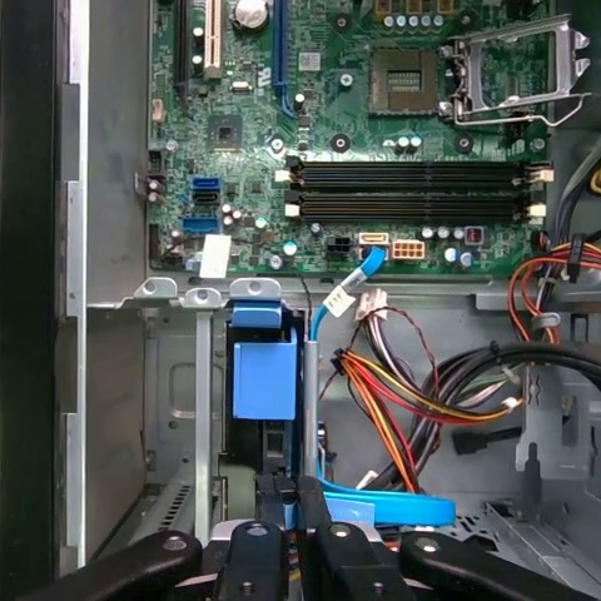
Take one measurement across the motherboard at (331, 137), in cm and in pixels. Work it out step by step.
Actual size ≈ 24.3 cm
Edges: (149, 137), (547, 137)
Size in the image = 547 - 149 = 398 px
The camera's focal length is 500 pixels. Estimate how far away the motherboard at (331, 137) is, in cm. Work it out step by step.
Depth = focal length * actual size / size in the image = 500 * 24.3 / 398 = 30.5 cm
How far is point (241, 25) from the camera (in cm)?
29.9
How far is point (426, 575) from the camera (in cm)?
10.1
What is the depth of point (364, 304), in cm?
30.3
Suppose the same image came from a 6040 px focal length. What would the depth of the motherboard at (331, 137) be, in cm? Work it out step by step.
Depth = focal length * actual size / size in the image = 6040 * 24.3 / 398 = 368.8 cm
